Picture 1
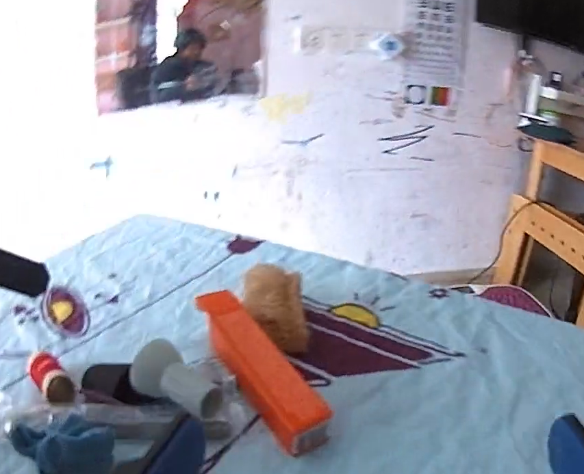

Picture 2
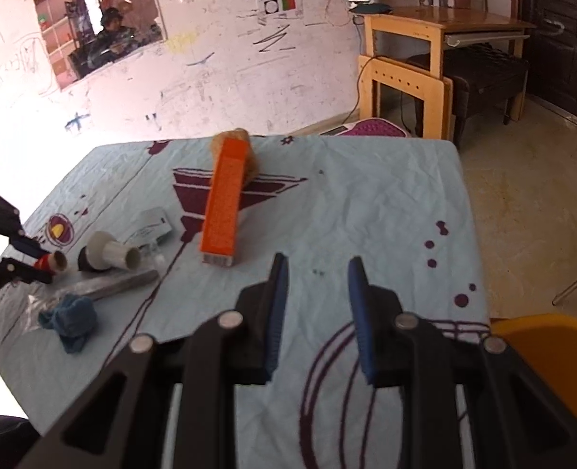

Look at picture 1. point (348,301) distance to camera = 12.6 inches.
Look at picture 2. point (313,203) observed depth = 9.8 inches.
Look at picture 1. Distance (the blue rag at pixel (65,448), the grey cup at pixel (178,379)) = 2.7 inches.
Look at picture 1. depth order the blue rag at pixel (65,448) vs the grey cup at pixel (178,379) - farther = The grey cup.
